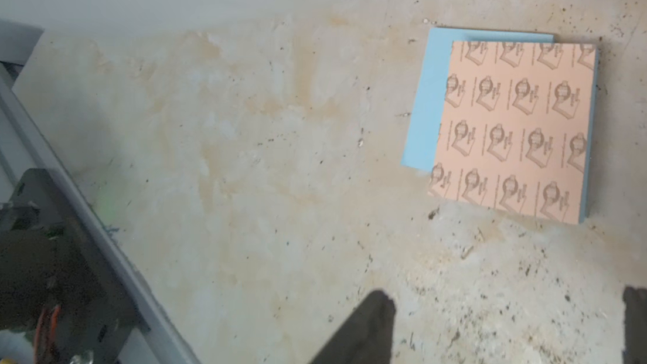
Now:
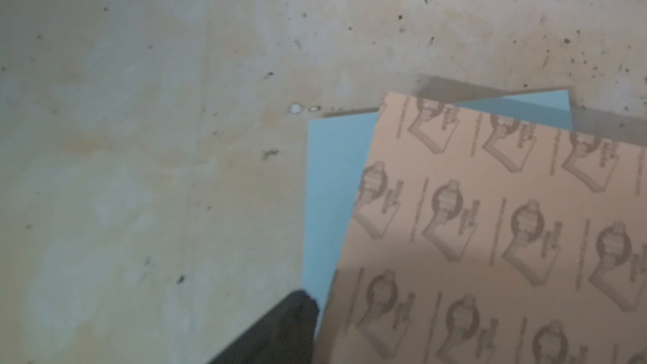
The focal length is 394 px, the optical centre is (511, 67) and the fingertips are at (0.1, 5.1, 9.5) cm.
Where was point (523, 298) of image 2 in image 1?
[523, 121]
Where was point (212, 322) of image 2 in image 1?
[378, 109]
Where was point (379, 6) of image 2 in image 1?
out of view
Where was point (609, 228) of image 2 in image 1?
[560, 84]
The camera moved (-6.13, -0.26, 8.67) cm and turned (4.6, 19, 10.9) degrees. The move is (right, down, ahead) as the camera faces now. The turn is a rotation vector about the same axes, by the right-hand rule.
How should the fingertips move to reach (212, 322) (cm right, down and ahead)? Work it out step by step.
In image 1: (378, 109)
Lens distortion: small
Without the rotation = (378, 109) rotated by (-4.6, -19, -10.9) degrees = (221, 197)
Disparity in y = 197 - 322 = -125 px
Pixels from centre = 197 - 67 = 130 px
Depth = (focal length · move down - pixels from centre · move ahead) / disparity = (394 · (-0.26) - 130 · 8.67) / (-125) = (-102.44 - 1127.1) / (-125) = -1229.54 / (-125) = 9.8 cm
Right of the camera ≈ -7.5 cm
Down from the camera ≈ 5.9 cm
Offset = (right, down, depth) - fingertips = (-7.5, 5.9, 9.8) - (0.1, 5.1, 9.5) = (-7.6, 0.8, 0.3) cm
Would closing now pinch that exact spot? no
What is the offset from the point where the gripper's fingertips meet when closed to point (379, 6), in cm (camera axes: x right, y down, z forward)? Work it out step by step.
In image 1: out of view, so can't triangulate
Estimated depth ≈ 12.6 cm
Right of the camera ≈ -4.2 cm
Down from the camera ≈ -1.8 cm
Offset = (right, down, depth) - fingertips = (-4.2, -1.8, 12.6) - (0.1, 5.1, 9.5) = (-4.3, -6.9, 3.1) cm
Would closing now pinch that exact spot? no
